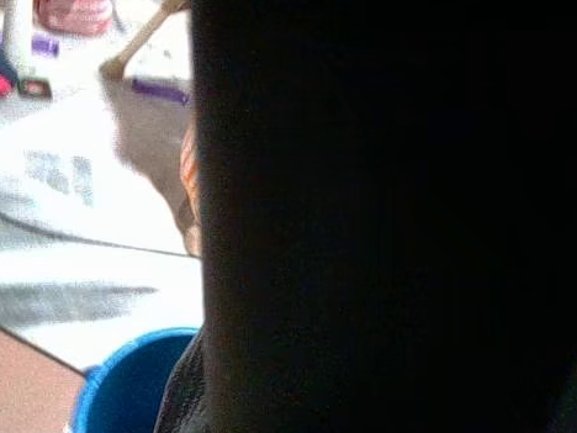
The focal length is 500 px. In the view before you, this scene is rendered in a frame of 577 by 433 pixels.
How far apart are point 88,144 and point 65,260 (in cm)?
32.5

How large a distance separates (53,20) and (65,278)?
807 mm

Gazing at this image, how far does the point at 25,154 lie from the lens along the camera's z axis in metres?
1.002

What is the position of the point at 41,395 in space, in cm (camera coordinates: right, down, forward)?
(-37.2, 26.9, 72.0)

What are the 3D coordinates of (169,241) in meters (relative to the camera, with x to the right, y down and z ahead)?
(-0.241, 0.050, 0.999)

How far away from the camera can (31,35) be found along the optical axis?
1252 millimetres

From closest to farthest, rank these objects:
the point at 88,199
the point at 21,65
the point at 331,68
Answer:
the point at 331,68 → the point at 88,199 → the point at 21,65

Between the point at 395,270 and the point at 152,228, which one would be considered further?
the point at 152,228

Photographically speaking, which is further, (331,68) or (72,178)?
(72,178)

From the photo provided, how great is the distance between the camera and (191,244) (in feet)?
3.327

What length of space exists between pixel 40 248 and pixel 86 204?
14.2 centimetres

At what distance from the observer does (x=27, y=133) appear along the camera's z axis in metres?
1.044

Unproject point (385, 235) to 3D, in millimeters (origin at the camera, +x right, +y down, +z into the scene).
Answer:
(9, 2, 46)

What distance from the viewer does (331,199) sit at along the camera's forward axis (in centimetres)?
4.6

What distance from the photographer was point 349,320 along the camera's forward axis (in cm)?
5.1

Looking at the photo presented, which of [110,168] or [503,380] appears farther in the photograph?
[110,168]

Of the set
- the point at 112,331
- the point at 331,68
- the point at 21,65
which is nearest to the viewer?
the point at 331,68

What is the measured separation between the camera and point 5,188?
0.929m

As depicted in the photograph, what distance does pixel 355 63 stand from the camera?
4.3cm

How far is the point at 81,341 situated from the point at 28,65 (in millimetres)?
741

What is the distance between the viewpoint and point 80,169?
1.037m

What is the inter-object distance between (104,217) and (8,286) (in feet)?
0.747
